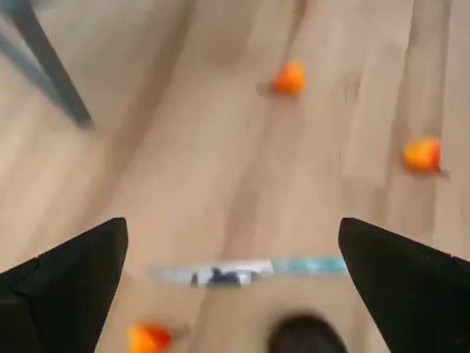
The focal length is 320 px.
Ignore everything else; how wide is the small orange pear-shaped fruit at <288, 84>?
approximately 1.3 inches
